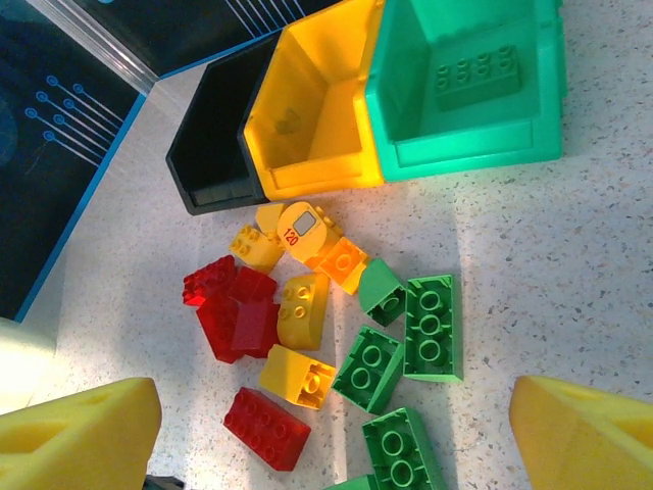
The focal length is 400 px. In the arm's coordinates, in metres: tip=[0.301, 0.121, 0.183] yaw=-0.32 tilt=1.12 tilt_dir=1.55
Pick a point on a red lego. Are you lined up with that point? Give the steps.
Red lego: pixel (272, 433)
Spot straight below the gripper: (497, 457)
Offset right in the image ≈ -0.139 m
Offset up in the image ≈ 0.021 m
Image right, in the arm's axes = (cos(yaw), sin(yaw)) = (cos(-0.32), sin(-0.32)) = (0.949, -0.315)
Image up, in the arm's axes = (-sin(yaw), cos(yaw)) = (0.315, 0.949)
Move = offset right · image right + offset up · image up = -0.139 · (0.949, -0.315) + 0.021 · (0.315, 0.949) = (-0.125, 0.064) m
Target = tip + move = (0.301, 0.121) + (-0.125, 0.064) = (0.176, 0.185) m
Length of the move = √((-0.125)² + 0.064²) = 0.140 m
Lined up (within 0.02 m)? 0.140 ≥ 0.02, so no
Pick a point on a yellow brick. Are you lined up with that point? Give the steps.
Yellow brick: pixel (291, 375)
Spot straight below the gripper: (497, 457)
Offset right in the image ≈ -0.118 m
Offset up in the image ≈ 0.056 m
Image right, in the arm's axes = (cos(yaw), sin(yaw)) = (cos(-0.32), sin(-0.32)) = (0.949, -0.315)
Image up, in the arm's axes = (-sin(yaw), cos(yaw)) = (0.315, 0.949)
Move = offset right · image right + offset up · image up = -0.118 · (0.949, -0.315) + 0.056 · (0.315, 0.949) = (-0.094, 0.090) m
Target = tip + move = (0.301, 0.121) + (-0.094, 0.090) = (0.207, 0.211) m
Length of the move = √((-0.094)² + 0.090²) = 0.130 m
Lined up (within 0.02 m)? 0.130 ≥ 0.02, so no
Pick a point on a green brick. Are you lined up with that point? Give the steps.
Green brick: pixel (368, 377)
Spot straight below the gripper: (497, 457)
Offset right in the image ≈ -0.063 m
Offset up in the image ≈ 0.048 m
Image right, in the arm's axes = (cos(yaw), sin(yaw)) = (cos(-0.32), sin(-0.32)) = (0.949, -0.315)
Image up, in the arm's axes = (-sin(yaw), cos(yaw)) = (0.315, 0.949)
Move = offset right · image right + offset up · image up = -0.063 · (0.949, -0.315) + 0.048 · (0.315, 0.949) = (-0.045, 0.065) m
Target = tip + move = (0.301, 0.121) + (-0.045, 0.065) = (0.256, 0.186) m
Length of the move = √((-0.045)² + 0.065²) = 0.079 m
Lined up (within 0.02 m)? 0.079 ≥ 0.02, so no
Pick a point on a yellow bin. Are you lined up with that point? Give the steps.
Yellow bin: pixel (307, 133)
Spot straight below the gripper: (497, 457)
Offset right in the image ≈ -0.116 m
Offset up in the image ≈ 0.305 m
Image right, in the arm's axes = (cos(yaw), sin(yaw)) = (cos(-0.32), sin(-0.32)) = (0.949, -0.315)
Image up, in the arm's axes = (-sin(yaw), cos(yaw)) = (0.315, 0.949)
Move = offset right · image right + offset up · image up = -0.116 · (0.949, -0.315) + 0.305 · (0.315, 0.949) = (-0.014, 0.326) m
Target = tip + move = (0.301, 0.121) + (-0.014, 0.326) = (0.287, 0.447) m
Length of the move = √((-0.014)² + 0.326²) = 0.326 m
Lined up (within 0.02 m)? 0.326 ≥ 0.02, so no
